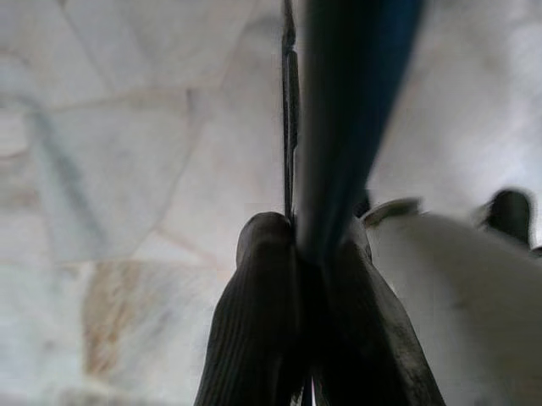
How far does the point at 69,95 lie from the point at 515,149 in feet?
2.844

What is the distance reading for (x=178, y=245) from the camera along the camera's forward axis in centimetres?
69.0

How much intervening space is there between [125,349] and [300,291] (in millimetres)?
830

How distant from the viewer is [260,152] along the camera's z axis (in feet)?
2.084

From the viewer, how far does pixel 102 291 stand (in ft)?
2.433

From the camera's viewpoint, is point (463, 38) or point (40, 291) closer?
point (463, 38)

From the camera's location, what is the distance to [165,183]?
2.205 feet

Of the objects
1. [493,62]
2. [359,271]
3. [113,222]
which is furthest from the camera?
[113,222]

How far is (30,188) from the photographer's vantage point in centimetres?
75.8

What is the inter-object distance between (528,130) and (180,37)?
0.618 meters

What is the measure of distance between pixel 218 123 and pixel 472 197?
46.8cm

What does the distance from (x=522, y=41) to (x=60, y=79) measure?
0.881 meters

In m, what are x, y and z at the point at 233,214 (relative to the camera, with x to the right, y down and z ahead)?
(-0.074, 0.024, 0.659)

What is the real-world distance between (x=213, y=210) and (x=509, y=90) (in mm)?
548

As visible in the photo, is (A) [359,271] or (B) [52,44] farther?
(B) [52,44]

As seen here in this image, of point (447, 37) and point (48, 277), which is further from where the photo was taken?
point (48, 277)

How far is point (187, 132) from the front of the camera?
650 mm

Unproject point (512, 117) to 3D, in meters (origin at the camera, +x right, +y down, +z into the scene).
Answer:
(0.397, -0.138, 0.561)

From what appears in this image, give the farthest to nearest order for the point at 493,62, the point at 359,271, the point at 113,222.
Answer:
the point at 113,222
the point at 493,62
the point at 359,271

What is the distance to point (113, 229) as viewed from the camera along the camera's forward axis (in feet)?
2.331

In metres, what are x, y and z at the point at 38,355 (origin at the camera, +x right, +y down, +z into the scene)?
(-0.544, 0.360, 0.801)

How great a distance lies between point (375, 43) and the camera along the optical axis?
66 mm

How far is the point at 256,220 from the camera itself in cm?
9.5
